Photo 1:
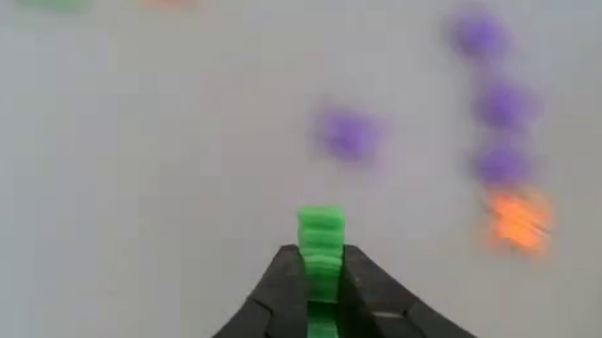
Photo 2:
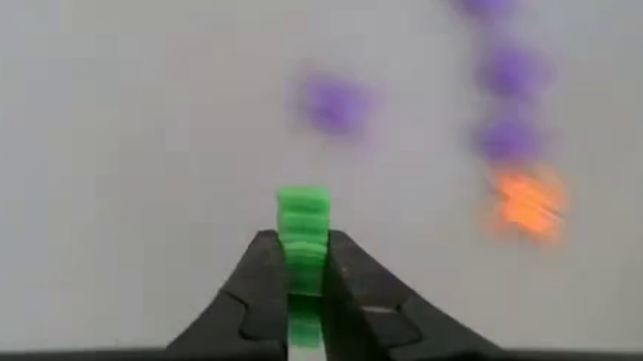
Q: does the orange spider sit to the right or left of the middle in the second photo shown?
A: right
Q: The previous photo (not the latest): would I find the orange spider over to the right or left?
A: right
